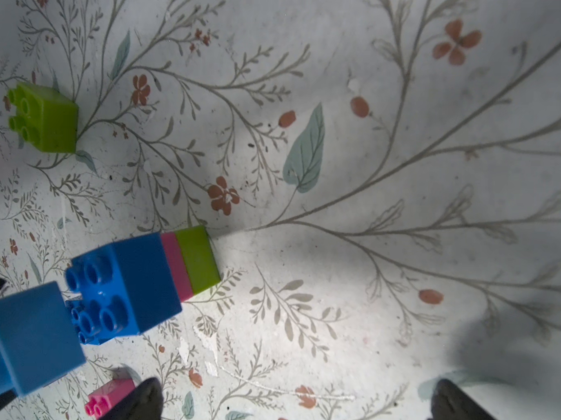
Measured from the camera, the pink brick @ x=103, y=399 is 205 millimeters away.
For the tool tip to get to the small blue brick @ x=18, y=324, move it 95 millimeters to the left, 22 millimeters up and 7 millimeters forward.
Measured against the claw, the pink brick @ x=103, y=399 lies left.
In the gripper's camera frame, the direction toward the pink brick @ x=103, y=399 is down.
